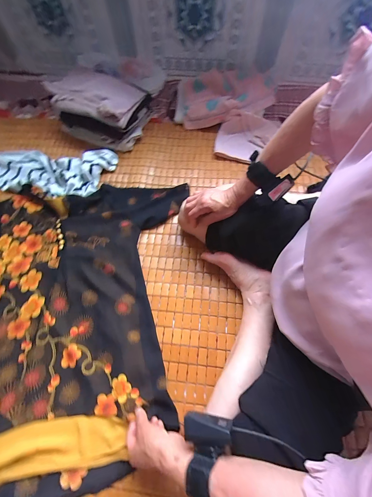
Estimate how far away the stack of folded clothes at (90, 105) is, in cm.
75.4
